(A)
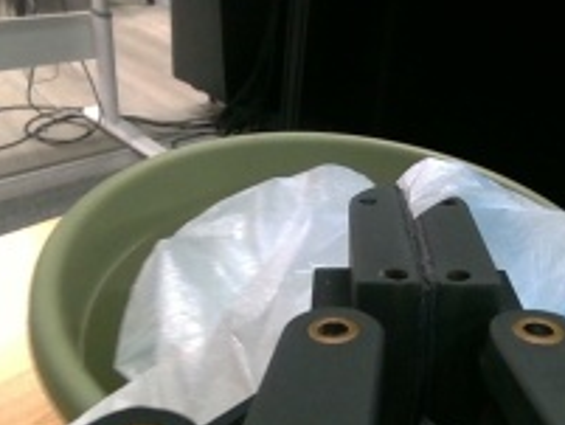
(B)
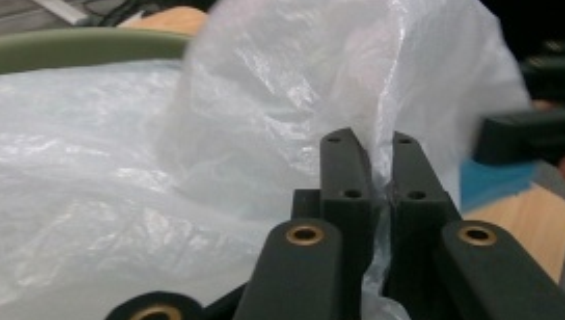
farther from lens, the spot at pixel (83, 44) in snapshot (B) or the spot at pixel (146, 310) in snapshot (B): the spot at pixel (83, 44) in snapshot (B)
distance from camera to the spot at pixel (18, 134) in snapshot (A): 2.13 metres
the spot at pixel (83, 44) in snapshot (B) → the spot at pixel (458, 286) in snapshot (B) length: 0.21 metres
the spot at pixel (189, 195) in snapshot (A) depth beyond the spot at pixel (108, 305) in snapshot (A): 0.04 metres
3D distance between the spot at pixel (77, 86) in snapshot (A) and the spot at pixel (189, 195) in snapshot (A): 2.37 metres
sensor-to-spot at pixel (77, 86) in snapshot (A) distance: 2.50 metres
